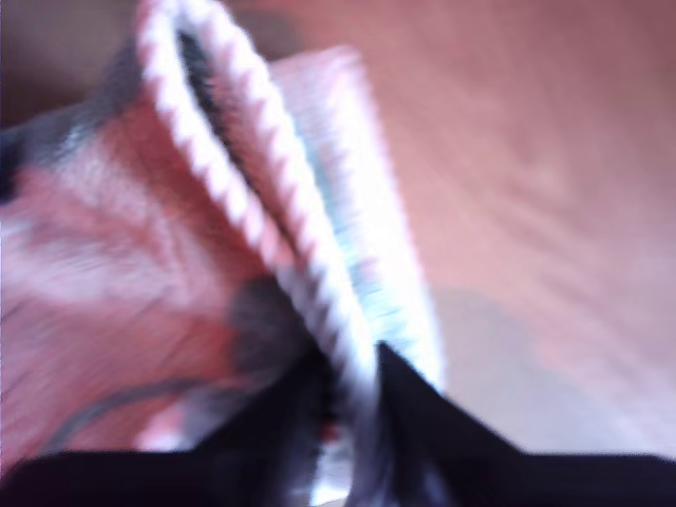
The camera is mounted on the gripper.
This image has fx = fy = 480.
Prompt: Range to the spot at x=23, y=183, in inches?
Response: 5.2 in

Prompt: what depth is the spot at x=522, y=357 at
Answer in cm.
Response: 17.7 cm

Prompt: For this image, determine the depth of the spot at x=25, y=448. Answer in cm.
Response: 12.7 cm

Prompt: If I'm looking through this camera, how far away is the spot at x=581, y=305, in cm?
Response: 18.4 cm

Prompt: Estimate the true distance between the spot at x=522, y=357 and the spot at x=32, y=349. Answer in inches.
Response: 6.2 in

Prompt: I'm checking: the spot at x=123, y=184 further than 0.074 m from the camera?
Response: yes

